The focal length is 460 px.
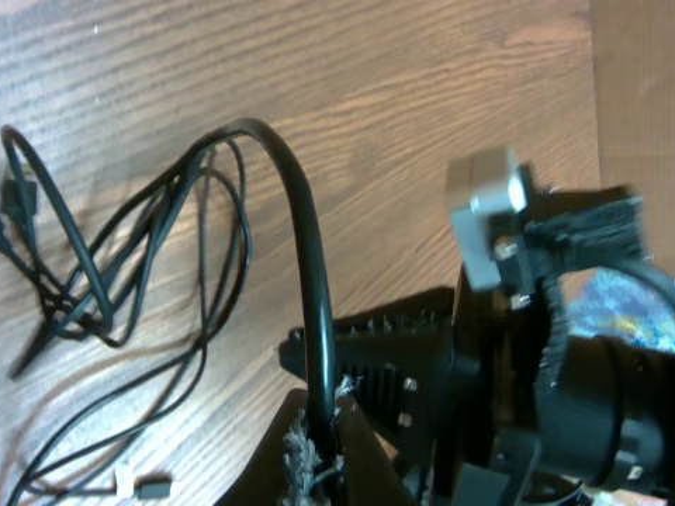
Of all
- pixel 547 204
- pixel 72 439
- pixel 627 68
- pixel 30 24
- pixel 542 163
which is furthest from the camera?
pixel 627 68

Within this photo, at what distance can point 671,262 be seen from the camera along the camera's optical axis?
0.76m

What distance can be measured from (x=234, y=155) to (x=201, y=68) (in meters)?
0.06

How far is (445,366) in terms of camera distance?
0.564ft

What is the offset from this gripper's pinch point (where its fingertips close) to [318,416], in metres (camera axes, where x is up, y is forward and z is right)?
(0.003, -0.010, -0.001)

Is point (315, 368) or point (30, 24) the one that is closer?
point (315, 368)

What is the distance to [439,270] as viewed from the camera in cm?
50.6

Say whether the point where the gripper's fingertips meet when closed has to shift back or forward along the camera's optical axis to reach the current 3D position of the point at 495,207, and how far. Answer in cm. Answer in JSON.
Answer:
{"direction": "forward", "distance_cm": 4.5}

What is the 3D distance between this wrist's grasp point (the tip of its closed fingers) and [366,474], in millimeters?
35

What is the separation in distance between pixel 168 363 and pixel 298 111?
212mm

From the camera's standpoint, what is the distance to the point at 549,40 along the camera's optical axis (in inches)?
24.14

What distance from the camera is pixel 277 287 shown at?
1.199ft

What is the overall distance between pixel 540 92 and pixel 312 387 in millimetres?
640

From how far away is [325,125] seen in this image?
14.90 inches

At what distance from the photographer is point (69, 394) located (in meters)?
0.27

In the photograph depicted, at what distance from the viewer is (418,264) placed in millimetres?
480

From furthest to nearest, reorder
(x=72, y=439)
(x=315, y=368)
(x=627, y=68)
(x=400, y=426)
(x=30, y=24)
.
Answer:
(x=627, y=68)
(x=72, y=439)
(x=30, y=24)
(x=400, y=426)
(x=315, y=368)

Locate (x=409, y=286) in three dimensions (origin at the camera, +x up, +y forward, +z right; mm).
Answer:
(-34, 475, 74)

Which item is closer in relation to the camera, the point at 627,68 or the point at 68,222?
the point at 68,222

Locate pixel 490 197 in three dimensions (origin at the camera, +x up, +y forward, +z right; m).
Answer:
(0.017, 0.140, 0.046)

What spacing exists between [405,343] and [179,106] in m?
0.22

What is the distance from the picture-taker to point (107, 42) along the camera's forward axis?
0.867ft

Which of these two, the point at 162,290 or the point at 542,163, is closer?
the point at 162,290

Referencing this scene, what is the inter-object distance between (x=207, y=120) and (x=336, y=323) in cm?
18.3

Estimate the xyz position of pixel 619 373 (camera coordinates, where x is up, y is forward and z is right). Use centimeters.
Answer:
(-4.5, 17.2, 10.6)

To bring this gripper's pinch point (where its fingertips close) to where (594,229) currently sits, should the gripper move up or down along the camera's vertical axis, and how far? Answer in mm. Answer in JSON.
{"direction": "up", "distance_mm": 41}

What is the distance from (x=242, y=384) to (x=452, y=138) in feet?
1.09
